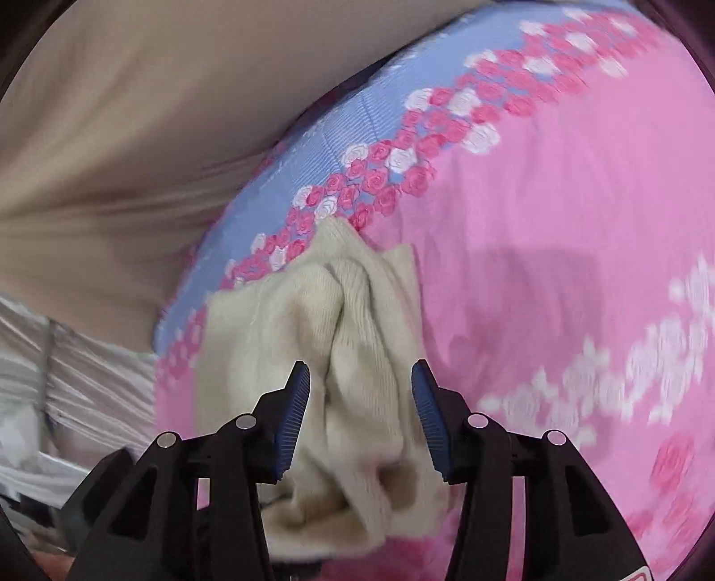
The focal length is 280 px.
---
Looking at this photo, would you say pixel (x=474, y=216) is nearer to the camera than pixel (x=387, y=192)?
Yes
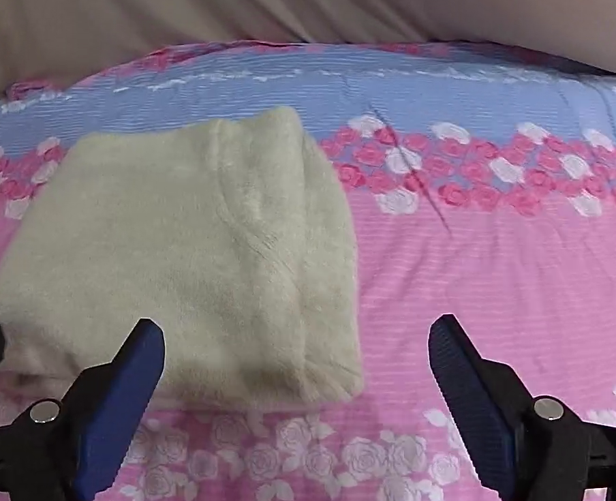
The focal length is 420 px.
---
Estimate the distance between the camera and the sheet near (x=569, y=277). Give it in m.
0.307 m, roughly.
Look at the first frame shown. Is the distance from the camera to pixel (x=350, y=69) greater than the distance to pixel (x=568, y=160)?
Yes
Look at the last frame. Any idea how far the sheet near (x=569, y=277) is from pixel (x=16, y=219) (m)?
Straight line: 0.568 m.
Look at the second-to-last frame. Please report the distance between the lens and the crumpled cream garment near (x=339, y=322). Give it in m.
0.190 m.
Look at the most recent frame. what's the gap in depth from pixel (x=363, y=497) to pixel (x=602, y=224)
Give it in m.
Around 0.113 m, I think.
